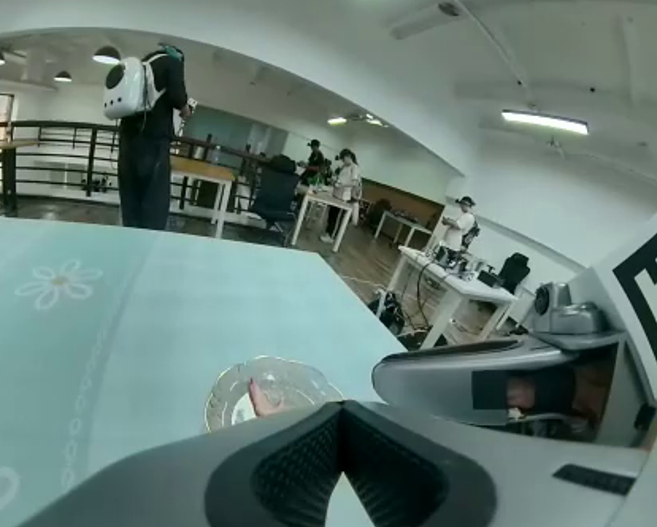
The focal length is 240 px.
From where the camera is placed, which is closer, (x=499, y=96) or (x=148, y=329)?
(x=148, y=329)

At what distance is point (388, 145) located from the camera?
17.454 feet

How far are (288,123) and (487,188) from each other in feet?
15.109

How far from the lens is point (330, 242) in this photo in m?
3.894

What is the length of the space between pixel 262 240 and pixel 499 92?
4.087m

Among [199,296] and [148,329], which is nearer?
[148,329]

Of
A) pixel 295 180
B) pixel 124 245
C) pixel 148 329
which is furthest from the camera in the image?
pixel 295 180

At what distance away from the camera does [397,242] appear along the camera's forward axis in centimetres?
521.7

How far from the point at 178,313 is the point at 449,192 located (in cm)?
541.3

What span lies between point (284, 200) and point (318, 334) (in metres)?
2.627

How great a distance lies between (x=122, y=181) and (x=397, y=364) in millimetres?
1991

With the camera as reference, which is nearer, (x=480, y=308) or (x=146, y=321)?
(x=146, y=321)

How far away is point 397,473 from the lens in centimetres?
6.0

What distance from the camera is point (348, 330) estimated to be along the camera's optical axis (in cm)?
46.1

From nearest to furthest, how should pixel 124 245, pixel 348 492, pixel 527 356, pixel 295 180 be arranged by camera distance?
pixel 527 356, pixel 348 492, pixel 124 245, pixel 295 180

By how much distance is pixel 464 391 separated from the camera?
9.5 centimetres

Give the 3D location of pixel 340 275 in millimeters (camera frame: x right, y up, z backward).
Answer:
(139, -137, -2785)

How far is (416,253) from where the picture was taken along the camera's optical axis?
1.554 metres

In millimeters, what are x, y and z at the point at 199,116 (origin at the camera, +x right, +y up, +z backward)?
(-3083, 3597, -5023)

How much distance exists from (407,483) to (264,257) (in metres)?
0.631

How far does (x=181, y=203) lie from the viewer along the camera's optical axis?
2.680m

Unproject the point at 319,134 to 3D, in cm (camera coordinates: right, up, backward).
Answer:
(-21.4, 311.0, -547.8)

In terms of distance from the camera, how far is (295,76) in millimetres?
2669
